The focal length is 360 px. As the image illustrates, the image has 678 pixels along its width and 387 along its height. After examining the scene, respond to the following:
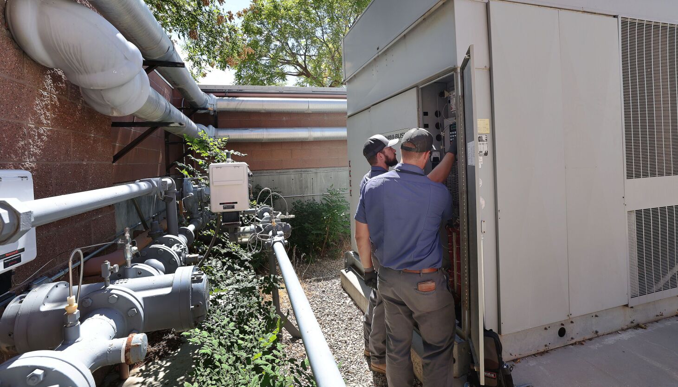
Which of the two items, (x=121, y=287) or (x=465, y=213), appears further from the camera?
(x=465, y=213)

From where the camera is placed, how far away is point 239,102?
6.86 m

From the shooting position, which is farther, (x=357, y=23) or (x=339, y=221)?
(x=339, y=221)

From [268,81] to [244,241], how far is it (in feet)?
40.4

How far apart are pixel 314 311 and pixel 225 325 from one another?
5.35 feet

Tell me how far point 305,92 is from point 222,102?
1.85 meters

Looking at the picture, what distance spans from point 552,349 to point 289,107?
5856 mm

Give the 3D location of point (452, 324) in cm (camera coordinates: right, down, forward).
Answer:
(78, 90, 247)

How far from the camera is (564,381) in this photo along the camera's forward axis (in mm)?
2572

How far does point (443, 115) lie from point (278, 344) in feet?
7.78

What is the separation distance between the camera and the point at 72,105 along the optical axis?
2586 mm

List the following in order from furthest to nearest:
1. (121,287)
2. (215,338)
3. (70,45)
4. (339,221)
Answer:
(339,221), (215,338), (70,45), (121,287)

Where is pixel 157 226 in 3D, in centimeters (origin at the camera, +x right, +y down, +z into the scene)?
(-181, 33, 355)

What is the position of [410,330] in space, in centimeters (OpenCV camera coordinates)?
(51, 98, 255)

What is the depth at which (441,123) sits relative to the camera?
3273 millimetres

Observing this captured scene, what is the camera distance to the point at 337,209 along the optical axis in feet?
24.0

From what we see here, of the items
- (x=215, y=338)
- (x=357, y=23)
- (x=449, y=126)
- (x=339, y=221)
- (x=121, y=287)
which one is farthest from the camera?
(x=339, y=221)

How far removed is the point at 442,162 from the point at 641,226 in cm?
210

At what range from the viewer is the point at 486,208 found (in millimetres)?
2672

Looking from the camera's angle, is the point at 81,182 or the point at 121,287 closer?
the point at 121,287

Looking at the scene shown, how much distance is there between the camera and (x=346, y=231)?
7.29m

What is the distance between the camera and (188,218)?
14.5 feet

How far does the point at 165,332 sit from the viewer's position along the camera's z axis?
3.72 meters
